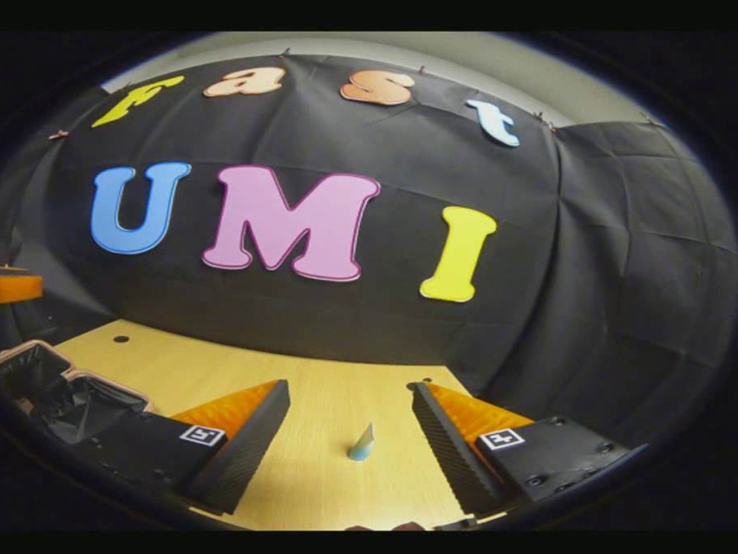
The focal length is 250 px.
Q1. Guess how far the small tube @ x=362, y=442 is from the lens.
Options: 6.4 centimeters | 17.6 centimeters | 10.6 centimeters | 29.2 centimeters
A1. 29.2 centimeters

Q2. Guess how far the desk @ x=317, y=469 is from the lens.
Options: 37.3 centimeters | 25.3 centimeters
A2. 25.3 centimeters

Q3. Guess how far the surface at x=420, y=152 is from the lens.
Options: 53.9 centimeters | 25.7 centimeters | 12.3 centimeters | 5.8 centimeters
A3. 53.9 centimeters

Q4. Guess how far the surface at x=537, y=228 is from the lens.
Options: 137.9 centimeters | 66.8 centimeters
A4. 66.8 centimeters

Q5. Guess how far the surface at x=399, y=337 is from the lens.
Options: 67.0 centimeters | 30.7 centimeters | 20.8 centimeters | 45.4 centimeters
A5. 67.0 centimeters

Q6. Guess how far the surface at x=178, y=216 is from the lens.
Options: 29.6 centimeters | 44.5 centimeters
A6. 44.5 centimeters

